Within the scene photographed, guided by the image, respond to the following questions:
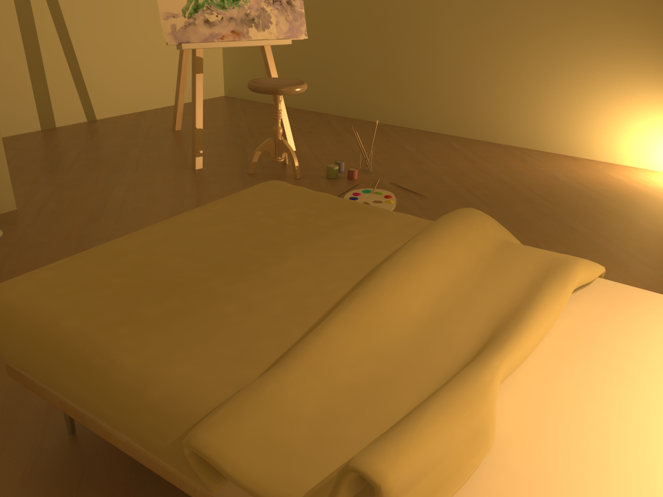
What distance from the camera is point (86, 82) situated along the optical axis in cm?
455

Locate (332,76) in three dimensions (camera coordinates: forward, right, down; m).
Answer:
(5.09, 0.01, -1.52)

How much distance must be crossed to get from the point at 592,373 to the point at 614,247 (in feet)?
5.76

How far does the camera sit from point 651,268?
99.3 inches

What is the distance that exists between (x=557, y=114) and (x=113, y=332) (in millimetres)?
3805

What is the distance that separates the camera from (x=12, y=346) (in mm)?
1210

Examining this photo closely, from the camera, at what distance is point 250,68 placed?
5.57 metres

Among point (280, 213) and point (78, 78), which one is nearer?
point (280, 213)

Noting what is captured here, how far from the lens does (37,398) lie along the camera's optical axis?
1.62 meters

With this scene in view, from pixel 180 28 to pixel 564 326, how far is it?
2835mm

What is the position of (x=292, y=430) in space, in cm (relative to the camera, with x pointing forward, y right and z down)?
(93, -6, 29)

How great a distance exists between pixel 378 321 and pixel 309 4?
14.5 feet

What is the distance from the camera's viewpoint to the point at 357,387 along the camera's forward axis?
3.43ft

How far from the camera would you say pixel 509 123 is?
4365 mm

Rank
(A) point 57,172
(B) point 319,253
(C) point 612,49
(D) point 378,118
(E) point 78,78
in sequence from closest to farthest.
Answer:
(B) point 319,253 → (A) point 57,172 → (C) point 612,49 → (E) point 78,78 → (D) point 378,118

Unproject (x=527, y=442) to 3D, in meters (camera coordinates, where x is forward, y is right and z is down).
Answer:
(0.99, 0.34, 0.34)

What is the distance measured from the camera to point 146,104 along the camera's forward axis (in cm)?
509

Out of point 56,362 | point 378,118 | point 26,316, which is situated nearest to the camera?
point 56,362

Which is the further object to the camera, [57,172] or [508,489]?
[57,172]

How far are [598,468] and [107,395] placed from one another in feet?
2.84

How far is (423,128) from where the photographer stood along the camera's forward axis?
4.77 metres

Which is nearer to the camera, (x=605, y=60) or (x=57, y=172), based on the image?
(x=57, y=172)

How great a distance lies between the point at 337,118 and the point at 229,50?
142 centimetres
